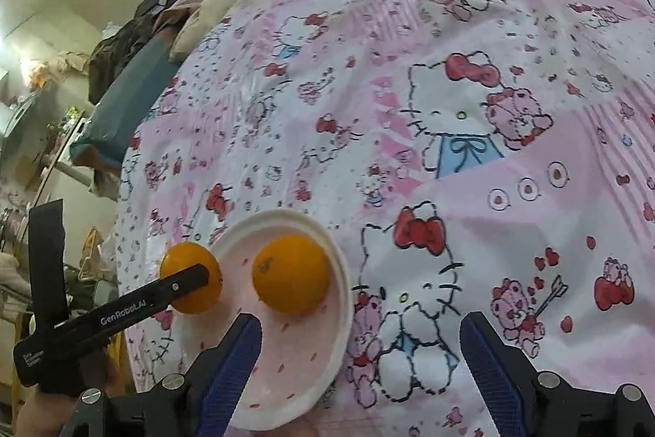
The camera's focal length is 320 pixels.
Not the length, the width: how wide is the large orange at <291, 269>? 6.1cm
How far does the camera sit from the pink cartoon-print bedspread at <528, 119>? 19.8cm
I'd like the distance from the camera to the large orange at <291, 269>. 22.4cm
